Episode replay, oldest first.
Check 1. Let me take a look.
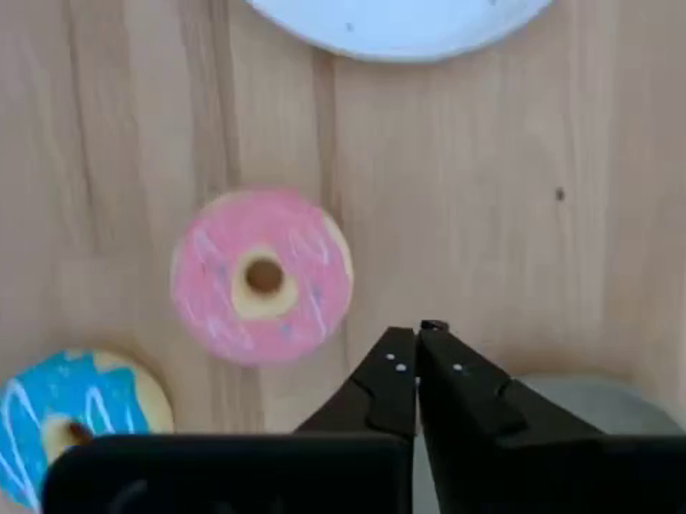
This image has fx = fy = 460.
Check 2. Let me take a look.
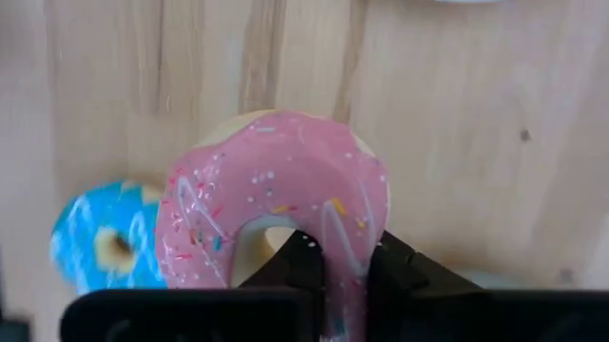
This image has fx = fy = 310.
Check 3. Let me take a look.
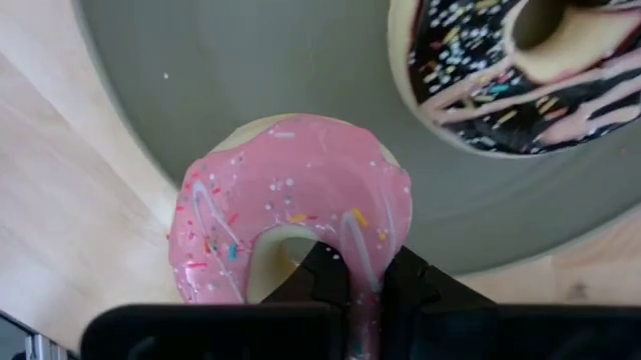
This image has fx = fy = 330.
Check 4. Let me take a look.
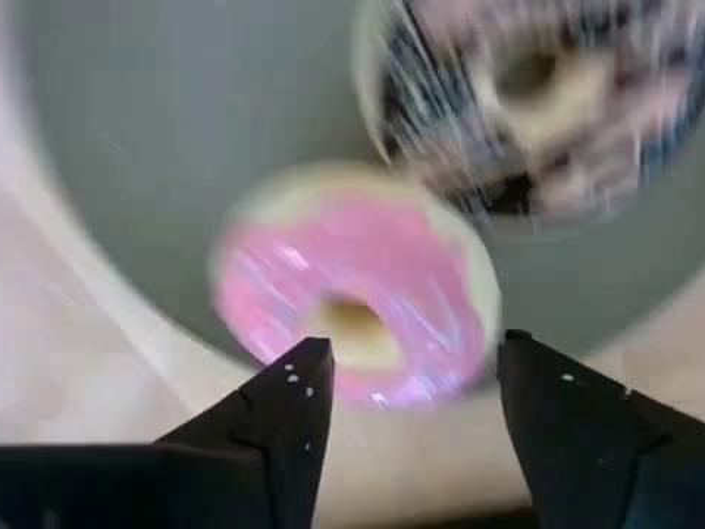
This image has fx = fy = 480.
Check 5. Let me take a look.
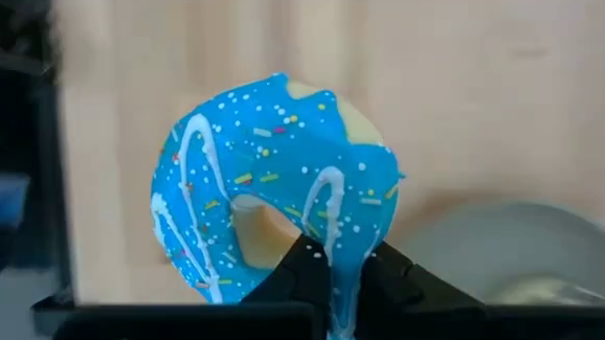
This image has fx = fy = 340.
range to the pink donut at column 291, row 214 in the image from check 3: 3 in
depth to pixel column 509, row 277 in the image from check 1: 9 in
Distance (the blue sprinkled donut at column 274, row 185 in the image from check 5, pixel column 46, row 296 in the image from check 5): 11 in
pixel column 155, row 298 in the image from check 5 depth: 10 in
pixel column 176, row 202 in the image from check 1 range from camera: 9 in
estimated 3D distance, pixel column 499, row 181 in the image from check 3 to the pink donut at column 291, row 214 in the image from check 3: 4 in
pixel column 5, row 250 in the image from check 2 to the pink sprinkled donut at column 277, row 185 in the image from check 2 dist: 9 in
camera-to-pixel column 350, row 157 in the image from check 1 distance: 9 in
